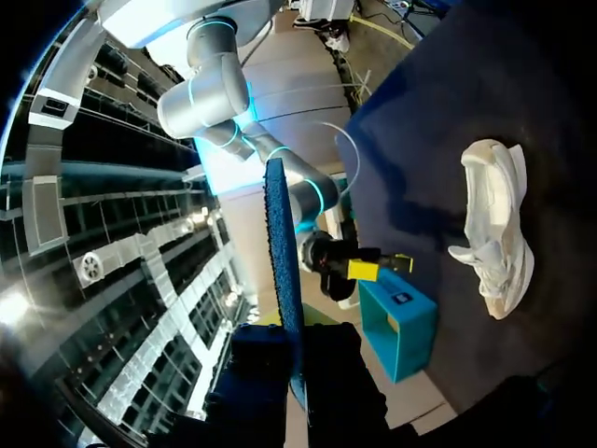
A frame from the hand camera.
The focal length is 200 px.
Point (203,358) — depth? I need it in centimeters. 409.0
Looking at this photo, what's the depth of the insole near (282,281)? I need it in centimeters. 7.3
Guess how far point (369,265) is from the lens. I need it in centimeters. 23.4
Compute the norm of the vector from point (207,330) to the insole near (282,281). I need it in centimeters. 632.4
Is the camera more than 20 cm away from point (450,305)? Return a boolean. true
